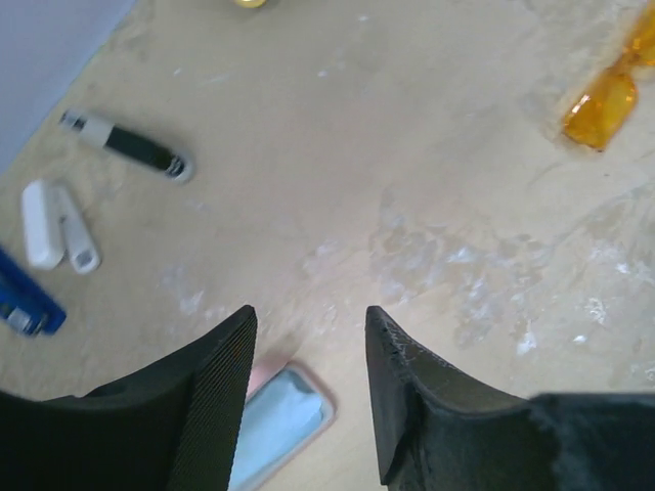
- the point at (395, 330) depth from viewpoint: 11.5 centimeters.
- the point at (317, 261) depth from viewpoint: 40.7 centimeters.
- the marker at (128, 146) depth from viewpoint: 38.0 centimeters.
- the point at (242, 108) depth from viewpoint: 42.7 centimeters.
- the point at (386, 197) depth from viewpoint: 40.0 centimeters.
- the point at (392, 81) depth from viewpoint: 40.5 centimeters.
